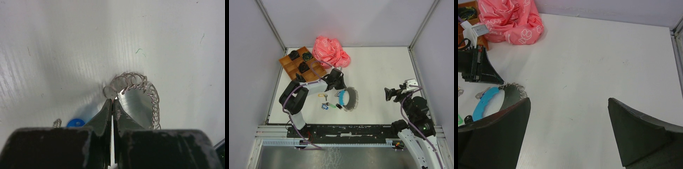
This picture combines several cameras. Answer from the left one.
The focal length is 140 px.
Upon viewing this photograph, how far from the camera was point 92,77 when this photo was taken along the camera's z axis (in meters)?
0.158

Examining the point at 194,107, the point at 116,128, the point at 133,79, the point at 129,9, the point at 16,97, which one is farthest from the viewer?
the point at 194,107

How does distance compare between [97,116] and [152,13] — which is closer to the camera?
[97,116]

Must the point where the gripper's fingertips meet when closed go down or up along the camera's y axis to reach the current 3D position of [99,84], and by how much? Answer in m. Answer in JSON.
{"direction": "up", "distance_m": 0.019}

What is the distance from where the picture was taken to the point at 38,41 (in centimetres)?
12.4

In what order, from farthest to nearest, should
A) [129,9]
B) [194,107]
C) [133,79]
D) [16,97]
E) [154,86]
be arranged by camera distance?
[194,107], [154,86], [133,79], [129,9], [16,97]

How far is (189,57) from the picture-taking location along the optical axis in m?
0.229

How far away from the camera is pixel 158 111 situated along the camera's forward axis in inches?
8.98

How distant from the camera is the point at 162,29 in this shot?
0.185m

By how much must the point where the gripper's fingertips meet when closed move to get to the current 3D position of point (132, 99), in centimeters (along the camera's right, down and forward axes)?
(2.7, 0.3, 4.4)

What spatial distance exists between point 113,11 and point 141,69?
8.1 centimetres

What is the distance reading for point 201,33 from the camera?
22.7 centimetres

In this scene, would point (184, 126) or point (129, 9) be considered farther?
point (184, 126)

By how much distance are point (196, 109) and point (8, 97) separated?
317 mm

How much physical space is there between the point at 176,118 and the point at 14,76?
0.261 metres

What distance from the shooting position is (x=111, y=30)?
0.153m

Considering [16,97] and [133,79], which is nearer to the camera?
[16,97]

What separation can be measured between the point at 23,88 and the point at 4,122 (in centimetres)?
3.7

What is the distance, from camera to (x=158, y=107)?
0.225 metres

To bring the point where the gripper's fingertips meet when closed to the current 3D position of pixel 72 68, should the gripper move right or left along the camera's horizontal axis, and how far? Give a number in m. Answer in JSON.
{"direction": "left", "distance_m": 0.042}

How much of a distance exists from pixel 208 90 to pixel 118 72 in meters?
0.227

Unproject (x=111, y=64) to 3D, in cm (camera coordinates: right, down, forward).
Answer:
(-0.3, -2.3, 16.5)

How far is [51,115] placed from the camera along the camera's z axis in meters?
0.147

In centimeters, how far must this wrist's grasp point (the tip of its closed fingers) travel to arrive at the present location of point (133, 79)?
5.1

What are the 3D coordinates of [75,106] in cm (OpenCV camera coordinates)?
(-4.5, 2.6, 15.7)

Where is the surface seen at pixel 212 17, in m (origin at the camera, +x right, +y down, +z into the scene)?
(0.164, -0.113, 0.228)

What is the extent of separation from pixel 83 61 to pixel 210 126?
361 mm
